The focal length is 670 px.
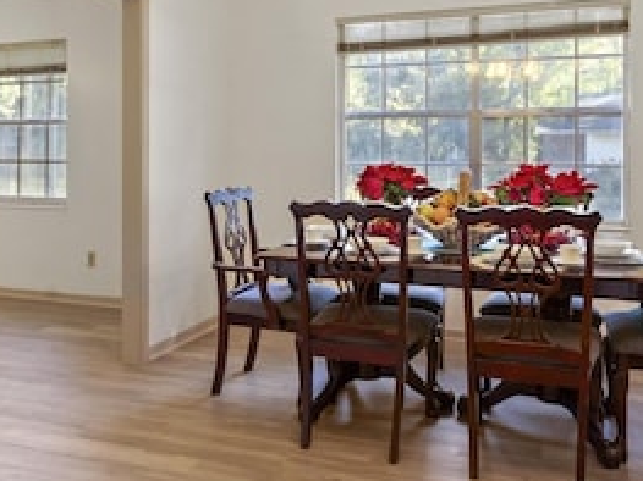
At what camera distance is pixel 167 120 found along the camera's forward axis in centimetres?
407

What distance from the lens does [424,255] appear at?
291cm

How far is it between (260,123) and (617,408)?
2973 millimetres

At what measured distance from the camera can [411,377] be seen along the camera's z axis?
3123 millimetres

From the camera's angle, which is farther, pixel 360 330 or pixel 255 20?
pixel 255 20

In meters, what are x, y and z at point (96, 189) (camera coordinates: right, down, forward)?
(-1.78, -0.44, 5.29)

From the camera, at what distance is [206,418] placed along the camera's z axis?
3161 millimetres

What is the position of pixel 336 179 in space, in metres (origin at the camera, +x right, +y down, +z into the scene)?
(0.10, -0.45, 4.58)

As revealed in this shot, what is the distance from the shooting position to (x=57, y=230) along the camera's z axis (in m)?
5.44

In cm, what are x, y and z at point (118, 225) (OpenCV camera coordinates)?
(-159, -15, 528)

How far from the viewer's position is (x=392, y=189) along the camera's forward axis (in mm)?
2955

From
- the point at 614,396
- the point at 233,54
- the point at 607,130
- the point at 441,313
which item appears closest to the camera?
the point at 614,396

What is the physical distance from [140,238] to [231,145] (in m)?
1.21

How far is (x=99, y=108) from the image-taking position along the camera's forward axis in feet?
17.0

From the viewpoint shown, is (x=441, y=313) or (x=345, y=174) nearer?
(x=441, y=313)

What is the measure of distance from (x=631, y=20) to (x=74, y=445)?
366 centimetres

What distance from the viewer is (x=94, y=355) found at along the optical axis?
4.12 meters

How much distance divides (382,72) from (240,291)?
76.5 inches

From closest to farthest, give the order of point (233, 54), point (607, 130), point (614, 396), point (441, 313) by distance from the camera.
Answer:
1. point (614, 396)
2. point (441, 313)
3. point (607, 130)
4. point (233, 54)

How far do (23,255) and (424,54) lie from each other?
362 cm

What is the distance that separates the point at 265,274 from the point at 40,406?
127 cm

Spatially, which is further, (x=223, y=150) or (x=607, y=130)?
(x=223, y=150)

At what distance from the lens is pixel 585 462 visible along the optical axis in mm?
2536
